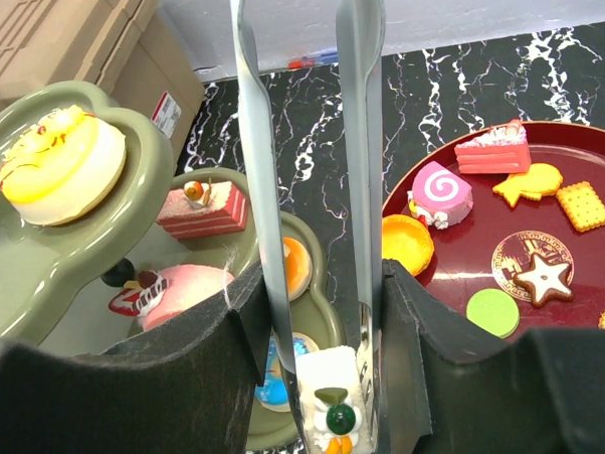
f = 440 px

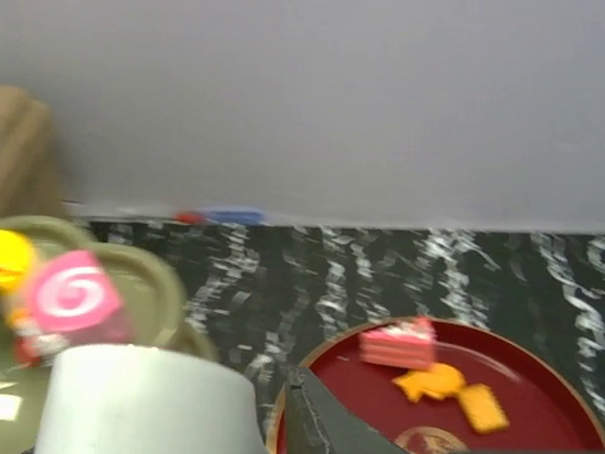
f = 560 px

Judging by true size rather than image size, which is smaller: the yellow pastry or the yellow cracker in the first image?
the yellow cracker
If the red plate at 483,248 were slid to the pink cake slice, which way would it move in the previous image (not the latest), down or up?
up
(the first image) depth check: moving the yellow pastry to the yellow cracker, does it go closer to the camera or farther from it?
farther
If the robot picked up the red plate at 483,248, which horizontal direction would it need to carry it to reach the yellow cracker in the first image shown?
right
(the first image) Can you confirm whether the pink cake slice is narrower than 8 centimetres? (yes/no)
yes
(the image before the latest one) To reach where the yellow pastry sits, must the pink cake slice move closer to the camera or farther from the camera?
closer
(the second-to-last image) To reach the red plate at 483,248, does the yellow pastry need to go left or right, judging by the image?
right
